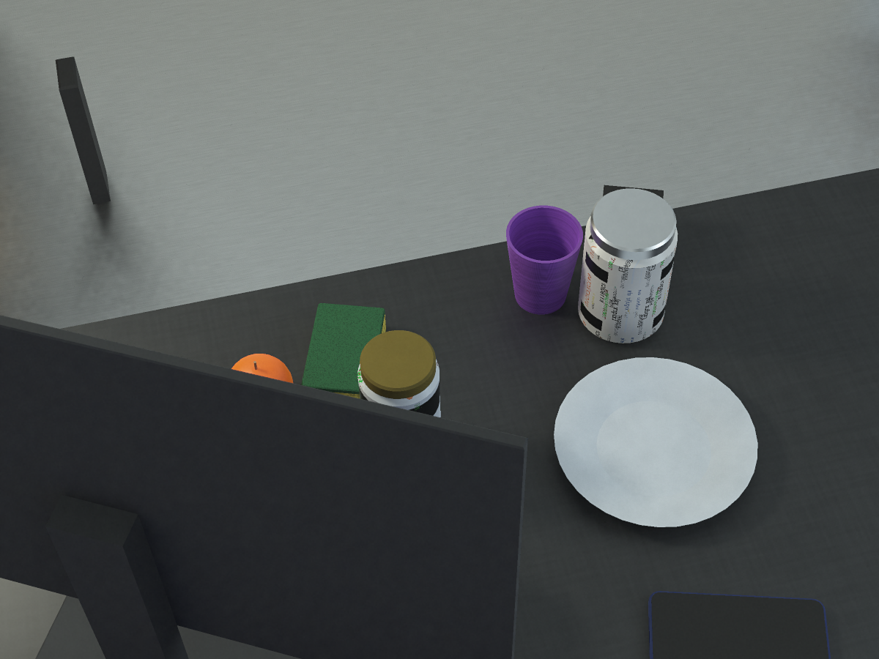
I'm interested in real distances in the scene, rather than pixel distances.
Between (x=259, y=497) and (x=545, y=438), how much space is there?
0.477 metres

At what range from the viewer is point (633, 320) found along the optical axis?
1346 millimetres

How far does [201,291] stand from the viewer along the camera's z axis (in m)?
2.526

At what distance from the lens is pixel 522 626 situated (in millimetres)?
1202

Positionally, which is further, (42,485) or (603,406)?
(603,406)

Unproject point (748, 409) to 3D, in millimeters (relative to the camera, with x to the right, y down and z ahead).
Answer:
(285, 74, 1332)

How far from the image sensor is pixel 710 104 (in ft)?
9.174

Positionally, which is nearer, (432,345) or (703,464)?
(703,464)

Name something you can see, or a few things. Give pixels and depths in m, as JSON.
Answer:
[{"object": "cup", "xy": [543, 243], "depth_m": 1.400}, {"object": "sponge", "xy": [340, 346], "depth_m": 1.345}]

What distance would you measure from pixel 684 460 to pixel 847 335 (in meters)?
0.223

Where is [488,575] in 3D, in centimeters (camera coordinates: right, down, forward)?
(3.0, 15.0, 88.1)

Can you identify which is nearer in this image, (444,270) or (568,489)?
(568,489)

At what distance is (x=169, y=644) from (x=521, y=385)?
43.5 centimetres

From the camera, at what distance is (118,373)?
32.24 inches

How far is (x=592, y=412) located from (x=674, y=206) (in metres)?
1.379

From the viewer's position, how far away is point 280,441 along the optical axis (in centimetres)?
82.6

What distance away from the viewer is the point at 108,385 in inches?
32.77

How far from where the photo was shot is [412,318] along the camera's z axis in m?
1.403
